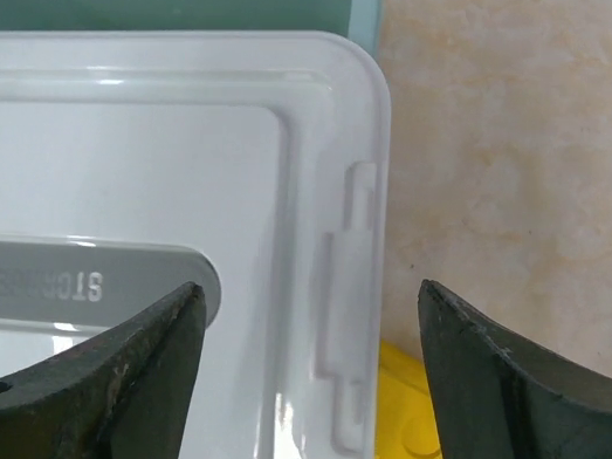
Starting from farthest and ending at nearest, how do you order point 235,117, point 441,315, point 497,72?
point 497,72 → point 235,117 → point 441,315

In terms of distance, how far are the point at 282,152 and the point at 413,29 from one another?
0.216 metres

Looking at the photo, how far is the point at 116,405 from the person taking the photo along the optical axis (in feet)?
0.282

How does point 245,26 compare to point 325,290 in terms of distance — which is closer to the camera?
point 325,290

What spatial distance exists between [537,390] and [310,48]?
5.93 inches

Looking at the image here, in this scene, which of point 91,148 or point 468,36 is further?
point 468,36

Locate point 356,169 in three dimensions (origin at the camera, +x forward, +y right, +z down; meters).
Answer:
(0.180, 0.018, -0.022)

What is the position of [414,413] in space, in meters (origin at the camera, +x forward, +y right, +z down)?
(0.251, 0.054, 0.092)

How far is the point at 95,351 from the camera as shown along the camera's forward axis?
9.4 cm

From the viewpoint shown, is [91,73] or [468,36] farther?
[468,36]

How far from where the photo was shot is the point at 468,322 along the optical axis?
0.108m

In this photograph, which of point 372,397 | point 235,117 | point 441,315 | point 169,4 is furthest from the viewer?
point 169,4

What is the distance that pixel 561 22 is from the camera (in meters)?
0.337

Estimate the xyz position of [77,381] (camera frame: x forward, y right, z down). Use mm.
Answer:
(78, -34, 23)

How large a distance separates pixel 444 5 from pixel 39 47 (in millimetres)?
264

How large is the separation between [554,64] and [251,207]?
0.262 meters

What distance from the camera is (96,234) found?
200mm

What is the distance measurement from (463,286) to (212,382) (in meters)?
0.207

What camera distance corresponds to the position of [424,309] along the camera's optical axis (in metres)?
0.143

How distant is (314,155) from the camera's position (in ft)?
0.615

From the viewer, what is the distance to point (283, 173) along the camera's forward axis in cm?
18.9

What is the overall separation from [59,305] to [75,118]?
74 millimetres

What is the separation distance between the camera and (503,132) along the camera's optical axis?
0.339 m
